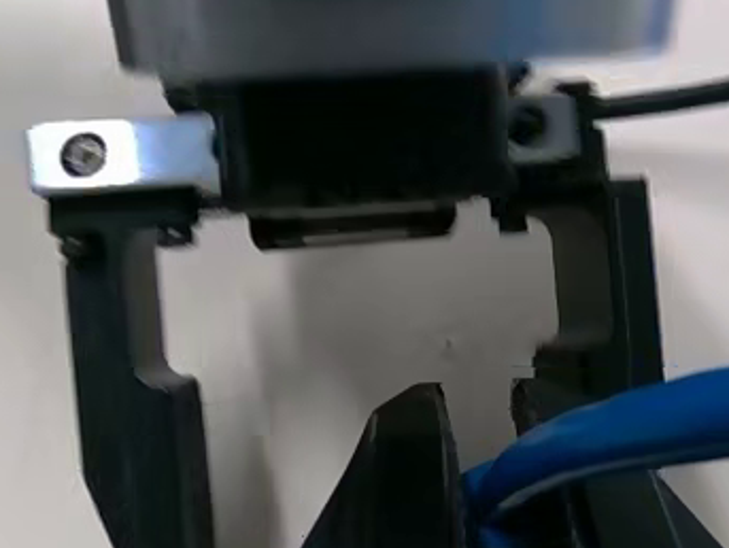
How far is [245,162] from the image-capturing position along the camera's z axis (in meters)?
0.104

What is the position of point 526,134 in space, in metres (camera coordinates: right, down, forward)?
(0.023, -0.020, 0.120)

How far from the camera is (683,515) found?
6.9 cm

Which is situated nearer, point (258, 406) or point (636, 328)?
point (636, 328)

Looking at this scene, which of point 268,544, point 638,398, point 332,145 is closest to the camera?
point 638,398

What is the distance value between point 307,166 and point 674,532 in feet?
0.196

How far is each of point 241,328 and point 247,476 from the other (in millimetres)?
34

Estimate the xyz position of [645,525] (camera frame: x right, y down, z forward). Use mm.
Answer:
(23, 21, 67)

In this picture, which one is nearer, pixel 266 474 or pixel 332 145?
pixel 332 145

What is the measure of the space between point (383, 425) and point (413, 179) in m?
0.034

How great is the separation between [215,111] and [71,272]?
33 mm

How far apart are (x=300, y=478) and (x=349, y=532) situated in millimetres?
82

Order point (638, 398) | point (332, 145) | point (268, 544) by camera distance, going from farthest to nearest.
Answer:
point (268, 544) > point (332, 145) > point (638, 398)

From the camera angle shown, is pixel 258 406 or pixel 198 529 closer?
pixel 198 529

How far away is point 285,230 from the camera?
12.8 centimetres

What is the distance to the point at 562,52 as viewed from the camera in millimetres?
80

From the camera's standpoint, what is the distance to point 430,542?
6.7cm

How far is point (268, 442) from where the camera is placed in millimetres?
156

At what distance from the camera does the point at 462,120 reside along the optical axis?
10.2 cm

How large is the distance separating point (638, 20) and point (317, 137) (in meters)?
0.041

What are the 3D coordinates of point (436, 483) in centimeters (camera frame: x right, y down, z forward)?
(0.6, 1.9, 7.3)

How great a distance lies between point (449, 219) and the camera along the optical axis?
127mm

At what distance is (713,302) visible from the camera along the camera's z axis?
6.44 inches
